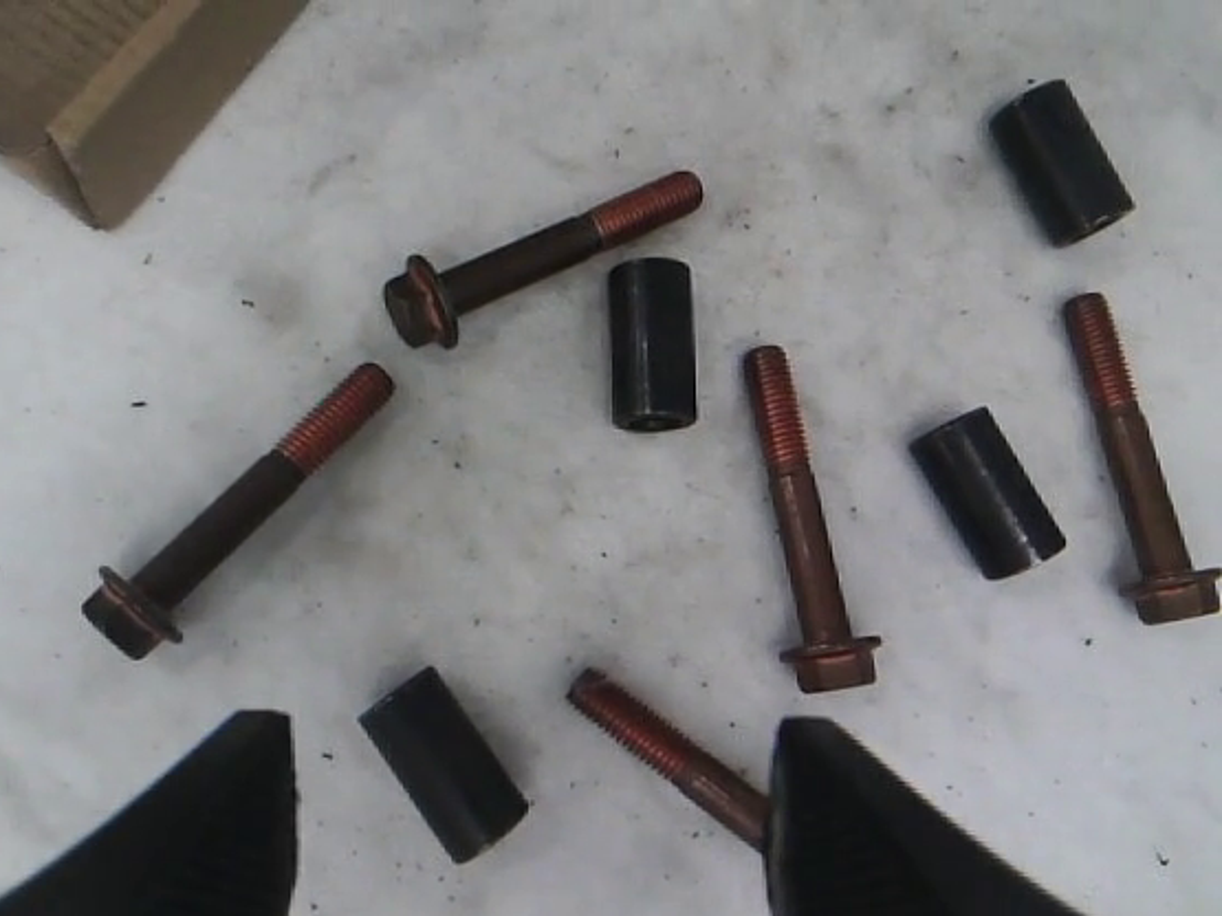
longest side of the stubby black sleeve @ column 445, row 762	3 cm
measured depth of the stubby black sleeve @ column 445, row 762	20 cm
camera range to the bolt @ column 672, row 760	21 cm
